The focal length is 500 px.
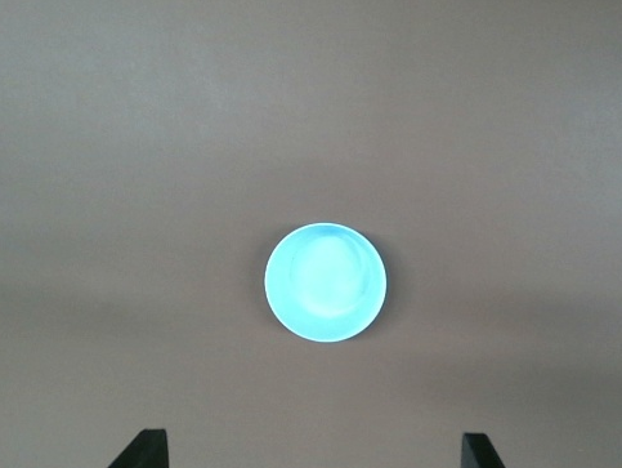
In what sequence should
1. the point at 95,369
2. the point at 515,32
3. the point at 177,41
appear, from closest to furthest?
the point at 515,32
the point at 177,41
the point at 95,369

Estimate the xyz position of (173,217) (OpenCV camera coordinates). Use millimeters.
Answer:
(-146, -17, 549)

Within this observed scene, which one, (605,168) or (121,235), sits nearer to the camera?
(605,168)

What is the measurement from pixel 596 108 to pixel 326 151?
0.906 ft

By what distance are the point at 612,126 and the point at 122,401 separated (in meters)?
0.61

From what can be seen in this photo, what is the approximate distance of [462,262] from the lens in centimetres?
51.6

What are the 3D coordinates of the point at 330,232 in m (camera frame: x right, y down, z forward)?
(0.021, -0.001, 0.518)

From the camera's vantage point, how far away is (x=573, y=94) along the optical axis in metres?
0.48

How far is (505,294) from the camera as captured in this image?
51.3 cm

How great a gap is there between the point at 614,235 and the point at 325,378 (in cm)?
34.4

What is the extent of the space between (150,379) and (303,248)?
0.769 ft

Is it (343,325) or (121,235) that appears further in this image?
(121,235)

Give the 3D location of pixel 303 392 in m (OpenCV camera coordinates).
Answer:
(-0.008, 0.177, 0.551)

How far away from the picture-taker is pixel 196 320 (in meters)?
0.56

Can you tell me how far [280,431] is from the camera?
558mm

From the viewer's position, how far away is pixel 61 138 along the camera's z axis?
21.86 inches

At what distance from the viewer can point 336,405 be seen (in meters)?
0.55

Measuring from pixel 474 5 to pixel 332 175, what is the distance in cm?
21.7

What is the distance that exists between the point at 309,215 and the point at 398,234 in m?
0.10

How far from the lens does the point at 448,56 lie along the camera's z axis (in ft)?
1.63

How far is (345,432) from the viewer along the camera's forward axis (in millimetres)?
549

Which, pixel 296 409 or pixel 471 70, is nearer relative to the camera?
pixel 471 70

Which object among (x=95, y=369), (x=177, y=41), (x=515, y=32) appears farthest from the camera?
(x=95, y=369)
